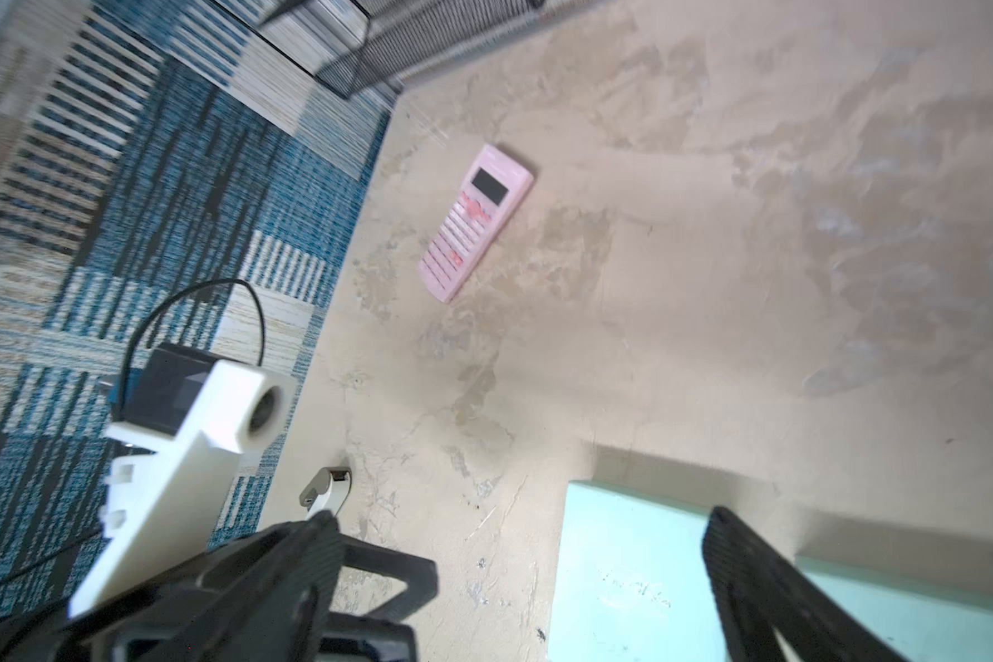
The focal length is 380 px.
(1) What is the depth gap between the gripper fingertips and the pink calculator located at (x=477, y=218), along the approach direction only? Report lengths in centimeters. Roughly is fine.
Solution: 34
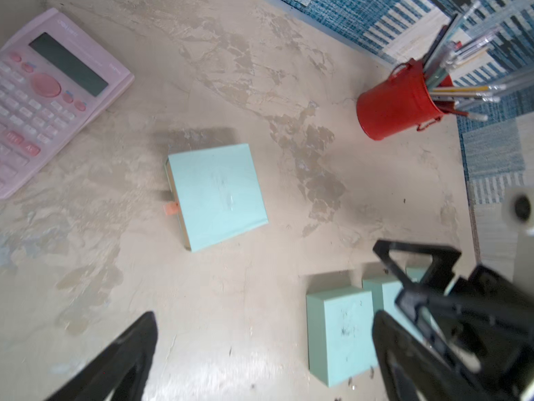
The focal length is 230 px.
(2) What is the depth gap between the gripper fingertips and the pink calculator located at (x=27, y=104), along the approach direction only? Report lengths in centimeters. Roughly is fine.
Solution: 13
